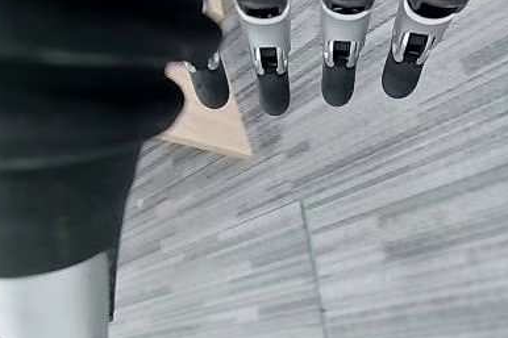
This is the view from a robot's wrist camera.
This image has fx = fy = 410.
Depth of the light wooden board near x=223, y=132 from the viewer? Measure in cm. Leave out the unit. 83.3
